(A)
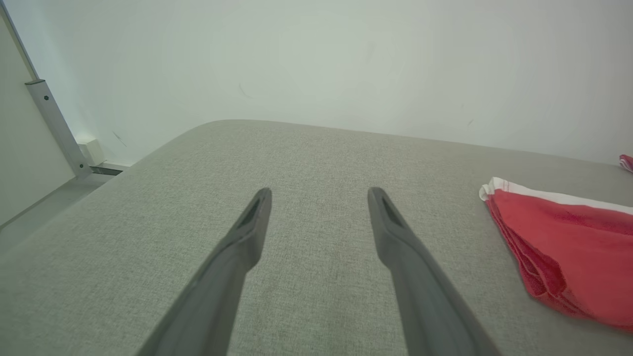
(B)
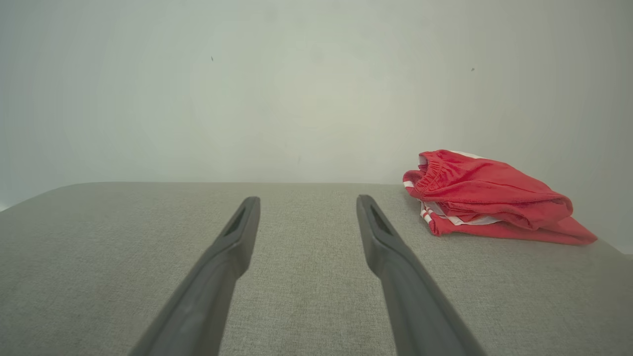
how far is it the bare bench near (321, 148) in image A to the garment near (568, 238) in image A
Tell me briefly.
About 30.4cm.

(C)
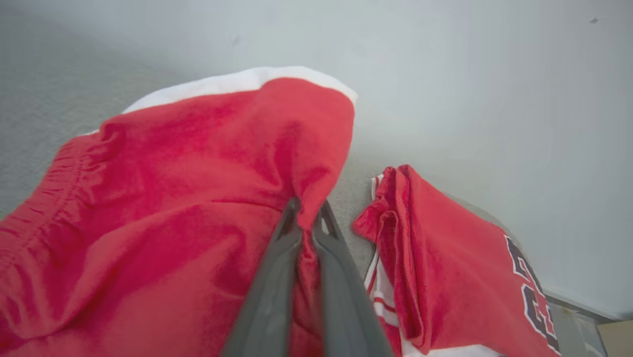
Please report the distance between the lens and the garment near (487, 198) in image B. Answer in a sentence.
That's 29.8cm.

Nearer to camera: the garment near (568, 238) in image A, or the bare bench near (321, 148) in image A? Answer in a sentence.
It's the garment.

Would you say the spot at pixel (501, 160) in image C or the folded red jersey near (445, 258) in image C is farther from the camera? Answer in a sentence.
My answer is the spot at pixel (501, 160) in image C.

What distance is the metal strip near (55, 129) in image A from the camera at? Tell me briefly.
Maybe 59.7cm.

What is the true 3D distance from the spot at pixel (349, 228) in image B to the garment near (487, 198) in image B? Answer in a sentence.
It comes to 17.4cm.

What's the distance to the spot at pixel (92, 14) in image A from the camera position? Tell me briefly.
57.0cm or so.

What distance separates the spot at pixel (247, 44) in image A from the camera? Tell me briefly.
About 57.2cm from the camera.

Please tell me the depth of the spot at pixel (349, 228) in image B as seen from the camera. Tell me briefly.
Around 32.5cm.

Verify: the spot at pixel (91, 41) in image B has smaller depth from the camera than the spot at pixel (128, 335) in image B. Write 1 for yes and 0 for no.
0

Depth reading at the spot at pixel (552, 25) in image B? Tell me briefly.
Estimated at 46.6cm.

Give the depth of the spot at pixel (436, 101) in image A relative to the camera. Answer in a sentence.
The camera is 58.2cm from the spot at pixel (436, 101) in image A.

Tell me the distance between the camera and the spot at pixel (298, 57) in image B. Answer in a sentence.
I'd say 54.5cm.

